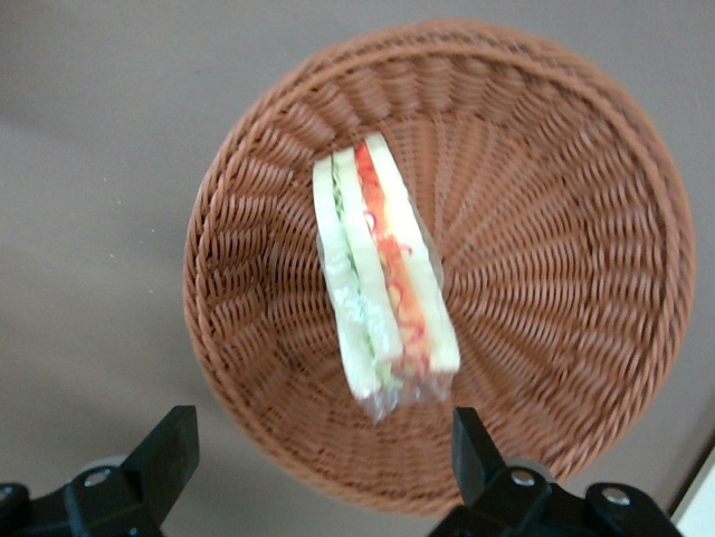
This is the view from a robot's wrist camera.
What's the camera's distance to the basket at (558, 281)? 286 millimetres or so.
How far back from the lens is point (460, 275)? 289 millimetres, roughly.
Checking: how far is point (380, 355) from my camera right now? Close to 178 millimetres.
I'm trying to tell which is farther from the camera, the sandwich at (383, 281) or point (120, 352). Point (120, 352) is more distant.
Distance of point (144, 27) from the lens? 274 millimetres or so.
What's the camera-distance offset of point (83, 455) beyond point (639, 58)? Approximately 65 millimetres.
